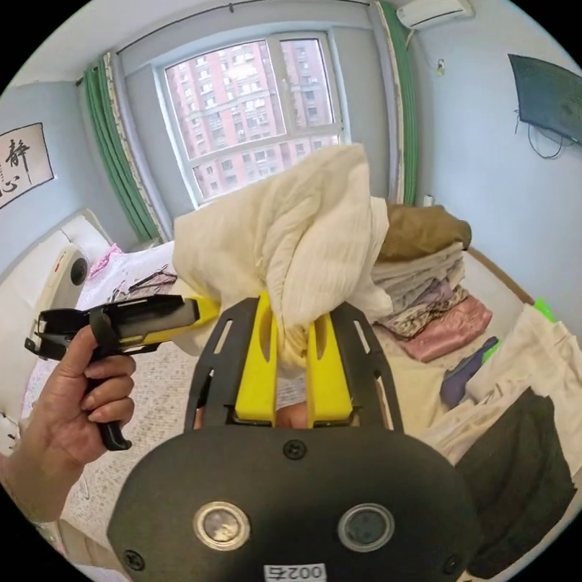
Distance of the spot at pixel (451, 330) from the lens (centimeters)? 52 cm
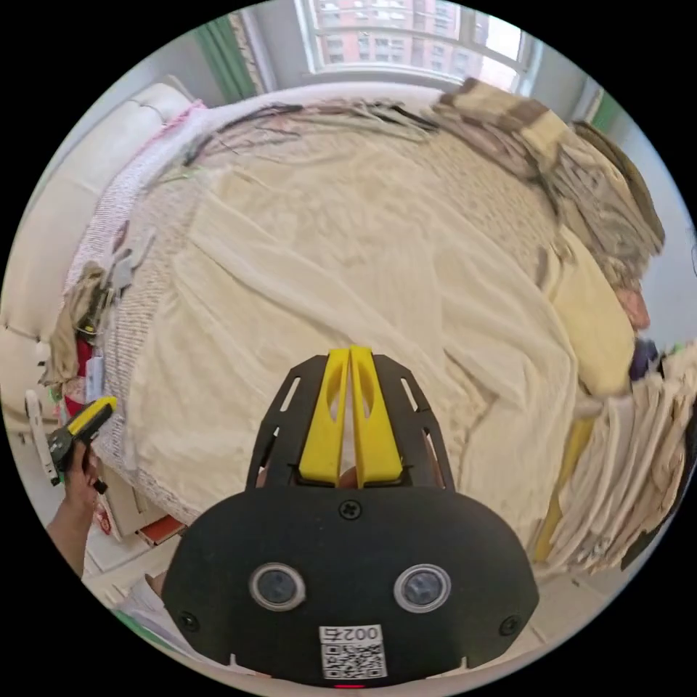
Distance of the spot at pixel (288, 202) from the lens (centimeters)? 34 cm
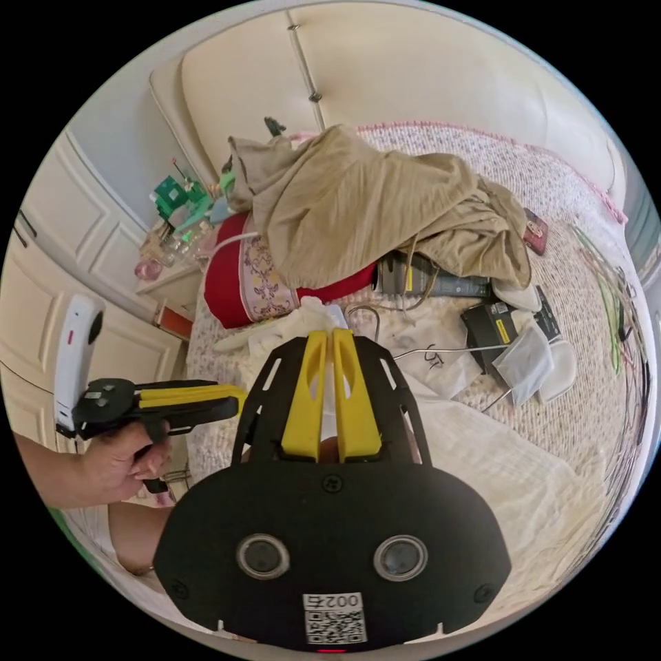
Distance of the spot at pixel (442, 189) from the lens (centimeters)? 19 cm
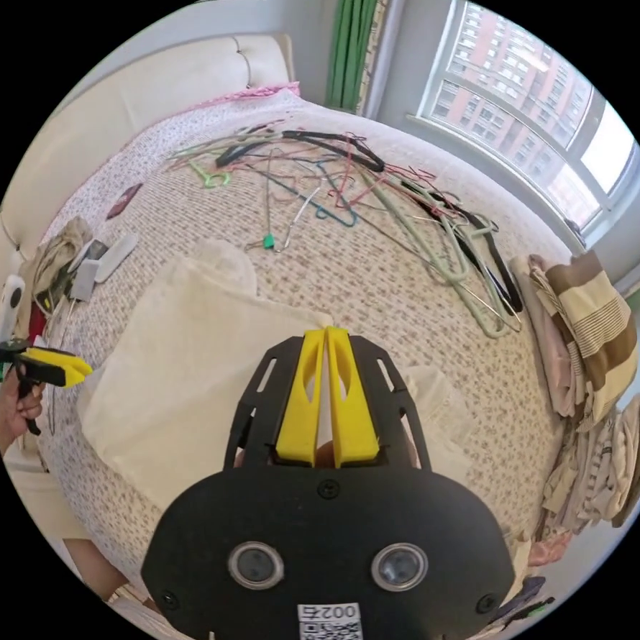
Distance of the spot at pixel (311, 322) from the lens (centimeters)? 30 cm
